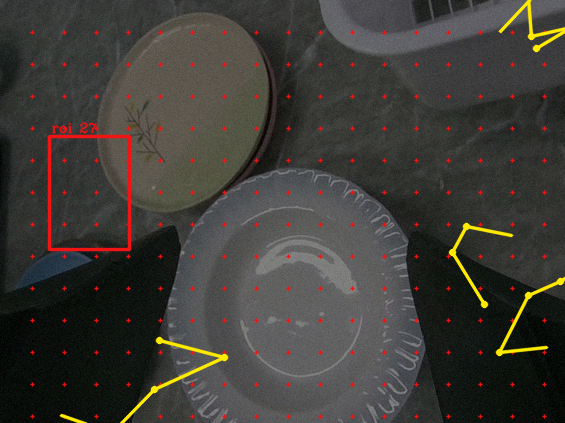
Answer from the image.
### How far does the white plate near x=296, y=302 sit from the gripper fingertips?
20 centimeters

